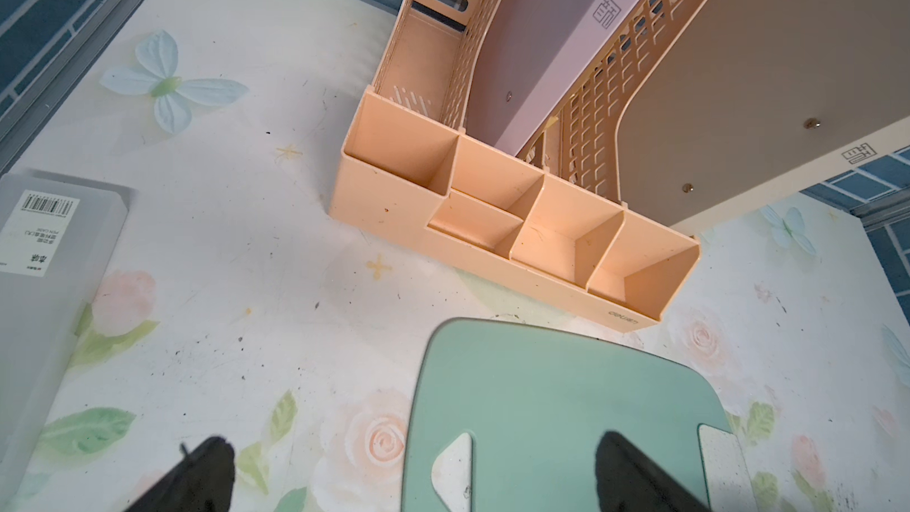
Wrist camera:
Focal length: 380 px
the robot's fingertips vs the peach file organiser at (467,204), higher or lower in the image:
lower
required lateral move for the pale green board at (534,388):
right
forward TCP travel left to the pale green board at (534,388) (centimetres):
17.8
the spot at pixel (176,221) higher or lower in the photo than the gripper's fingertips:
higher
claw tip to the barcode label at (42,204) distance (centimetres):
31.2
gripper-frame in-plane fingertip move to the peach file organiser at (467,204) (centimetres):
right by 4.7, down by 4.3
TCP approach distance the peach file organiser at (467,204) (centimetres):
23.4
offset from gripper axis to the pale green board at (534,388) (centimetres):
right by 10.9, down by 18.6
